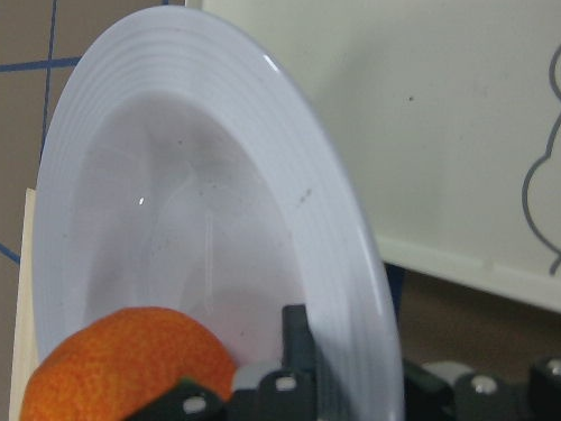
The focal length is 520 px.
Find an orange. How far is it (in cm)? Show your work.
Pixel: (125, 359)
Edges: (28, 381), (222, 345)
Size in pixels = √((222 - 28)² + (381 - 345)²) = 197 px
Physical size ≈ 6.1 cm
Depth = focal length × physical size / size in pixels = 520 × 6.1 / 197 = 16.1 cm
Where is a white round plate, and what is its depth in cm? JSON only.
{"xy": [194, 195], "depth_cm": 19.5}
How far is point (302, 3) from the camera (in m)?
0.315
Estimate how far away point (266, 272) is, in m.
0.173
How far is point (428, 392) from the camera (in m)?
0.108
